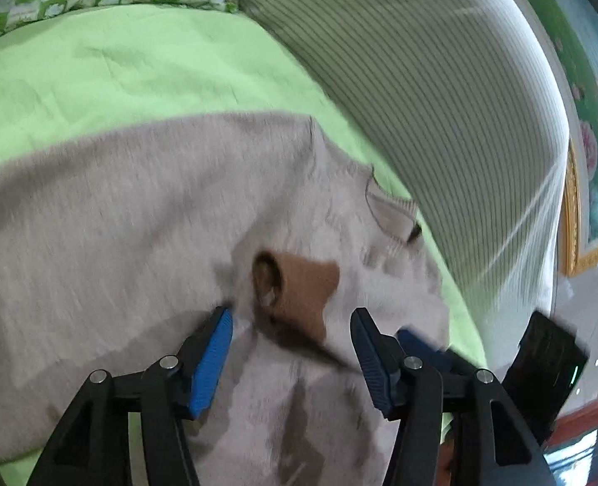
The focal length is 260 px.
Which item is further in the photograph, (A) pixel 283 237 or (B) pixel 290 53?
(B) pixel 290 53

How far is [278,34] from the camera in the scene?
0.809 ft

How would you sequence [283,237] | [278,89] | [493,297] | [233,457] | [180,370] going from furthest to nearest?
[493,297] → [278,89] → [283,237] → [233,457] → [180,370]

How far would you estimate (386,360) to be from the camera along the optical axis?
0.08 m

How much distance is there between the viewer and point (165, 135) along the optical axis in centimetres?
15.0

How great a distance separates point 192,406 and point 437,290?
0.43m

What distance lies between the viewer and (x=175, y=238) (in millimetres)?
147

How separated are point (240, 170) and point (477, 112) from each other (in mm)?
292

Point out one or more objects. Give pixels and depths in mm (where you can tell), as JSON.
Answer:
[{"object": "brown cuff", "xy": [296, 294]}, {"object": "beige knit sweater", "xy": [121, 232], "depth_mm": 121}, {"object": "light green bedsheet", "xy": [129, 64], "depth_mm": 129}]

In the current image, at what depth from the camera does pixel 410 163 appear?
12.69 inches

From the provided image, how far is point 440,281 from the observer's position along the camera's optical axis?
40.4 centimetres

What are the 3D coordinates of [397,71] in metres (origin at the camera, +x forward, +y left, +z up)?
(0.239, -0.118, 0.203)

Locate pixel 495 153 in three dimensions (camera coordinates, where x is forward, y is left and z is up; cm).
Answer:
(25.6, -26.6, 12.1)

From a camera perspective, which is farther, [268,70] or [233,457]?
[268,70]

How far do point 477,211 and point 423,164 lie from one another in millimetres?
124

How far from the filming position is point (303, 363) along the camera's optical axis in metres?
0.18

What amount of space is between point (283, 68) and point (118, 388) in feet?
1.01

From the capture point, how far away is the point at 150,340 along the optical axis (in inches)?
4.67
